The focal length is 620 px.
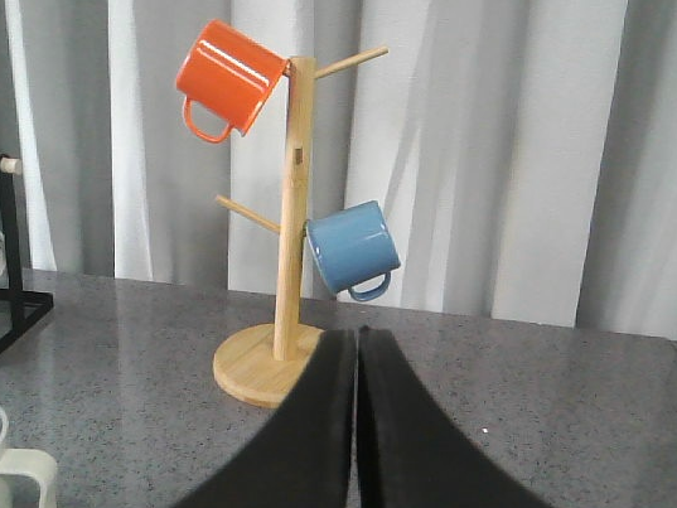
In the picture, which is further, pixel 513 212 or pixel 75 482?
pixel 513 212

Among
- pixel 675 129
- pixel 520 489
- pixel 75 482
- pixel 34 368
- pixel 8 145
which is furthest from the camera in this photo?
pixel 8 145

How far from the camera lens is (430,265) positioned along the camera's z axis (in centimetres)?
71.7

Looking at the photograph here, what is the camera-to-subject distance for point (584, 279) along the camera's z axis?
0.718 metres

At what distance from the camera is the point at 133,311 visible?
0.679m

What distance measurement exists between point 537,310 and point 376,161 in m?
0.258

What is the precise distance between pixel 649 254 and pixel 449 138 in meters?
0.255

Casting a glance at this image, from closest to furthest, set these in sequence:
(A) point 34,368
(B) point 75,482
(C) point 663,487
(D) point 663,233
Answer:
(B) point 75,482 → (C) point 663,487 → (A) point 34,368 → (D) point 663,233

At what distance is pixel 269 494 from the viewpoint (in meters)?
0.068

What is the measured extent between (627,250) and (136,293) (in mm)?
554

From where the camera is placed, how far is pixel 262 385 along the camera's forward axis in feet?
1.830

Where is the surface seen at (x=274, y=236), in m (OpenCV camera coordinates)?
(-0.073, -0.020, 0.705)

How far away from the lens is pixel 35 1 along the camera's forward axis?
2.075 ft

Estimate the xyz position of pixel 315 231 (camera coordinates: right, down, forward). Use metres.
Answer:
(-0.020, -0.020, 0.536)

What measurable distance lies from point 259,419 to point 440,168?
32.1 cm

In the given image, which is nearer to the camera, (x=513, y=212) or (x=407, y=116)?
(x=407, y=116)

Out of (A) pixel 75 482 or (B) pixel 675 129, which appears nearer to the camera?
(A) pixel 75 482

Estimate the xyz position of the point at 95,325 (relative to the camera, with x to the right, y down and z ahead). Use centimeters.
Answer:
(-24.8, 7.3, 64.9)

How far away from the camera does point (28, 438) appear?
1.607 feet

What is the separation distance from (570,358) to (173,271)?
1.533ft

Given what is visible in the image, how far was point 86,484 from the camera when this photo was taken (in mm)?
452

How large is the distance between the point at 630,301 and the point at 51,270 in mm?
679

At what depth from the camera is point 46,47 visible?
65.6cm
